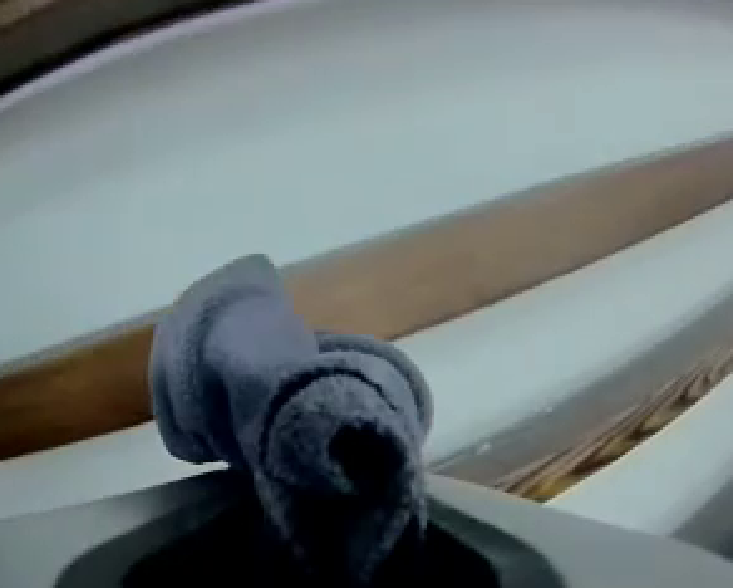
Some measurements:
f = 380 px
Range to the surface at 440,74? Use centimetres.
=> Around 25.2 cm
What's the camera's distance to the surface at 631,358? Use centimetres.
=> Around 35.1 cm
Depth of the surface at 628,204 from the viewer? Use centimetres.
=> Around 20.1 cm
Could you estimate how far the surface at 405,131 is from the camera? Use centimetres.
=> Around 25.7 cm
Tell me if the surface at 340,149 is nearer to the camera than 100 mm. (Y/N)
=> N
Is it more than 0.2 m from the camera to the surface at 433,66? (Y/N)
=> Y
